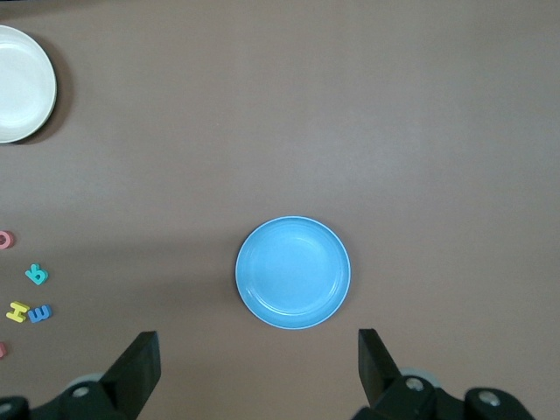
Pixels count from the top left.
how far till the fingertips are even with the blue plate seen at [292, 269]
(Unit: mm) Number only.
425
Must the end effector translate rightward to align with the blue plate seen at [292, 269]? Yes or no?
Yes.
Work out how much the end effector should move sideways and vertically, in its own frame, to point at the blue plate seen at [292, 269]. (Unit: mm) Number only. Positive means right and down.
[34, 91]
